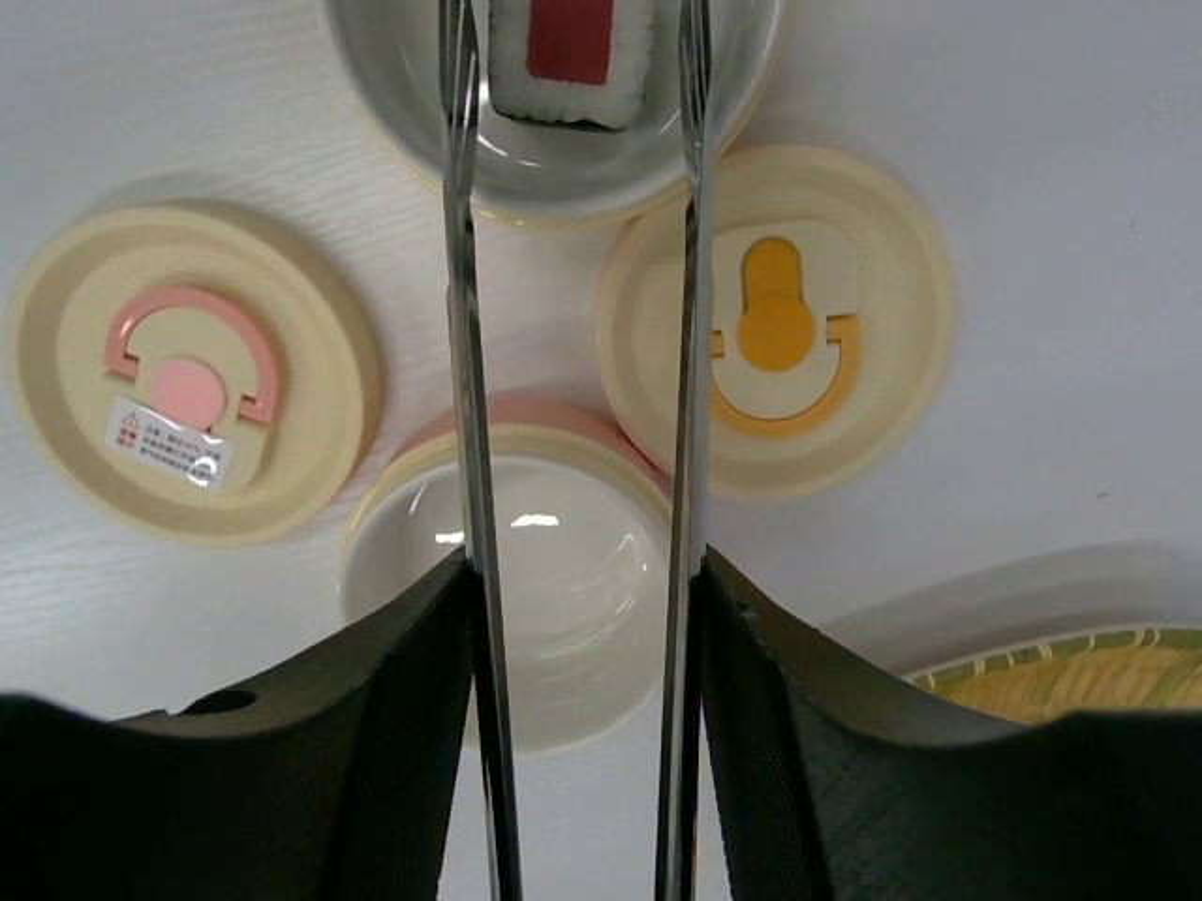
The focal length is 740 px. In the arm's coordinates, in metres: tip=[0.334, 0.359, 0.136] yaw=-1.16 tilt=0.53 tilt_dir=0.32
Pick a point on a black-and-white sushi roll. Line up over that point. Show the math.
Black-and-white sushi roll: at (570, 57)
Spot straight below the gripper: (571, 437)
Offset right in the picture ≈ 0.000 m
Offset up in the picture ≈ 0.102 m
Picture right, in the arm's axes = (cos(yaw), sin(yaw)) = (cos(-1.16), sin(-1.16)) = (0.399, -0.917)
Picture up, in the arm's axes = (-sin(yaw), cos(yaw)) = (0.917, 0.399)
Move = offset right × picture right + offset up × picture up = 0.000 × (0.399, -0.917) + 0.102 × (0.917, 0.399) = (0.094, 0.041) m
Goal = tip + move = (0.334, 0.359) + (0.094, 0.041) = (0.428, 0.400) m
Length of the move = √(0.094² + 0.041²) = 0.103 m
Lined up already (within 0.02 m)? 0.103 ≥ 0.02, so no
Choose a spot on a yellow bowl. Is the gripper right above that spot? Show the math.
Yellow bowl: at (742, 113)
Spot straight below the gripper: (571, 437)
Offset right in the picture ≈ 0.041 m
Offset up in the picture ≈ 0.088 m
Picture right, in the arm's axes = (cos(yaw), sin(yaw)) = (cos(-1.16), sin(-1.16)) = (0.399, -0.917)
Picture up, in the arm's axes = (-sin(yaw), cos(yaw)) = (0.917, 0.399)
Move = offset right × picture right + offset up × picture up = 0.041 × (0.399, -0.917) + 0.088 × (0.917, 0.399) = (0.097, -0.002) m
Goal = tip + move = (0.334, 0.359) + (0.097, -0.002) = (0.431, 0.357) m
Length of the move = √(0.097² + (-0.002)²) = 0.097 m
Lined up (within 0.02 m)? 0.097 ≥ 0.02, so no
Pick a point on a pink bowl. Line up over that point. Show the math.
Pink bowl: at (545, 601)
Spot straight below the gripper: (571, 437)
Offset right in the picture ≈ -0.009 m
Offset up in the picture ≈ -0.076 m
Picture right, in the arm's axes = (cos(yaw), sin(yaw)) = (cos(-1.16), sin(-1.16)) = (0.399, -0.917)
Picture up, in the arm's axes = (-sin(yaw), cos(yaw)) = (0.917, 0.399)
Move = offset right × picture right + offset up × picture up = -0.009 × (0.399, -0.917) + (-0.076) × (0.917, 0.399) = (-0.073, -0.022) m
Goal = tip + move = (0.334, 0.359) + (-0.073, -0.022) = (0.261, 0.337) m
Length of the move = √((-0.073)² + (-0.022)²) = 0.076 m
Lined up already (within 0.02 m)? 0.076 ≥ 0.02, so no
